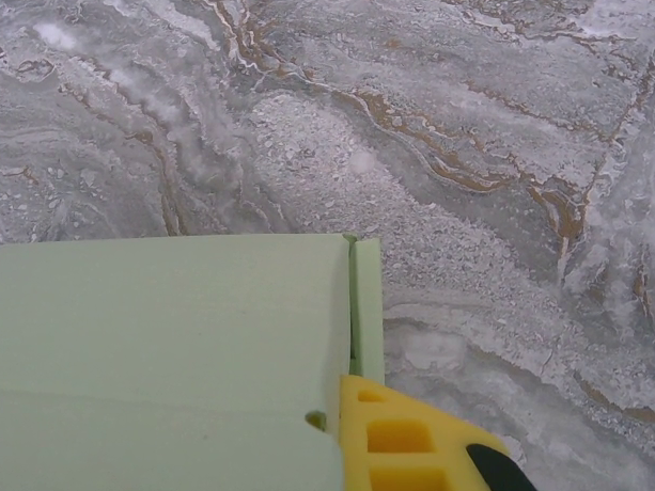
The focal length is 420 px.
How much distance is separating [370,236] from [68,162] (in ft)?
0.52

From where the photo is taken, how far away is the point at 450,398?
0.16 m

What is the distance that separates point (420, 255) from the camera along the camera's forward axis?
183 millimetres

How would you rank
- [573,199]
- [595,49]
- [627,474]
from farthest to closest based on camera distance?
[595,49]
[573,199]
[627,474]

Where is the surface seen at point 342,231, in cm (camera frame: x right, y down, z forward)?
(0.7, -0.7, 18.9)

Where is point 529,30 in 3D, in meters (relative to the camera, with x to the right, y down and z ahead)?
(0.108, -0.115, 0.220)

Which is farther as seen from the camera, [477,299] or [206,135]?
[206,135]

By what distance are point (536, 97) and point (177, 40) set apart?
0.20 m

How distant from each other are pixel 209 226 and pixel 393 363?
0.10 metres

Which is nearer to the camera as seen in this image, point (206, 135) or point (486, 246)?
point (486, 246)

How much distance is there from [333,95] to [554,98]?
11.0 centimetres

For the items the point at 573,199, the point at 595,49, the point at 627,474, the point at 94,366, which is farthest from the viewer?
the point at 595,49

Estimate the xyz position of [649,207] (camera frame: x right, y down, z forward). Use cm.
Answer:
(14.3, -1.7, 18.3)

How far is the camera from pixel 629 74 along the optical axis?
0.21 metres

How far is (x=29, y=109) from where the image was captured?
227 millimetres

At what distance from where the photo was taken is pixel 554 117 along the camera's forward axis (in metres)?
0.20

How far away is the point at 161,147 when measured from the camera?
0.21 meters

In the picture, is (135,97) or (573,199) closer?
(573,199)

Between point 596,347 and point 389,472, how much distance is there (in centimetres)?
14.6

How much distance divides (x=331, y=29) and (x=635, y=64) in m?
0.16

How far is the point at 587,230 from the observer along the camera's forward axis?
0.18 m

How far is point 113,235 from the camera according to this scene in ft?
0.65

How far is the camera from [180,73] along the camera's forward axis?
228 mm
